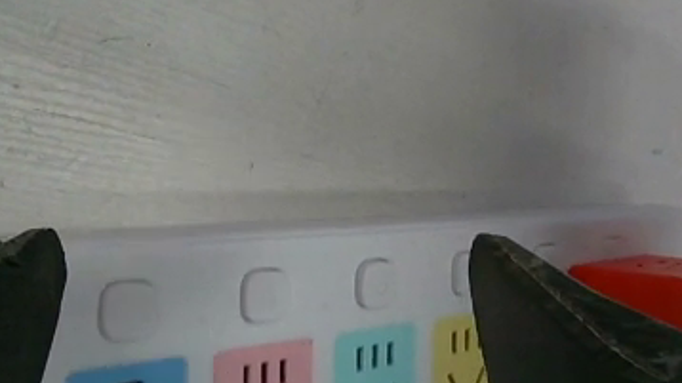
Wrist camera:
Relative to the end effector, the white power strip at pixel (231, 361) falls on the left.
Looking down the gripper's axis, the fingertips are behind the white power strip by 1.1 centimetres.
